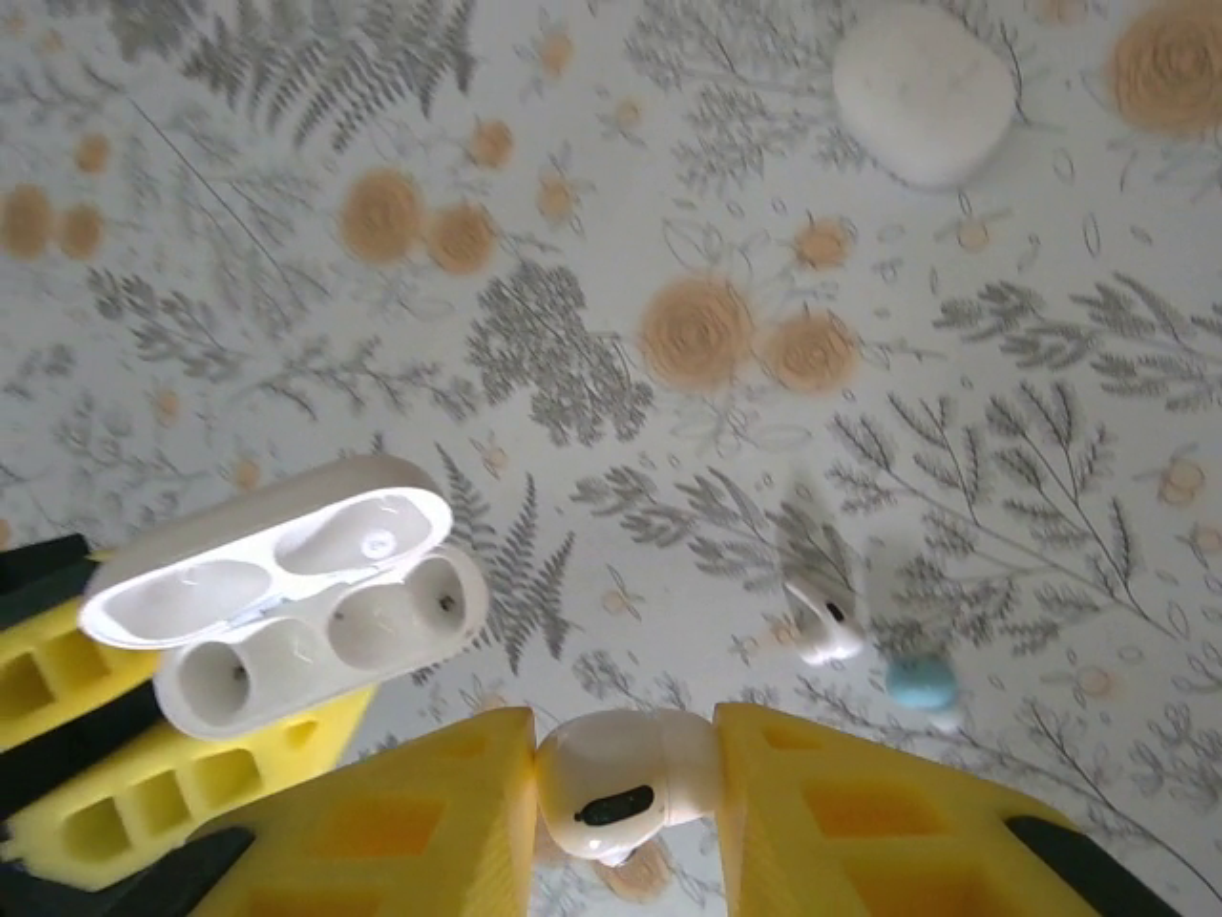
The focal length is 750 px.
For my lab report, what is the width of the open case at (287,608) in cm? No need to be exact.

5

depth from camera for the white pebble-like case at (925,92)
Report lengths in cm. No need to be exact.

23

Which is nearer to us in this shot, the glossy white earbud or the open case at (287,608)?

glossy white earbud

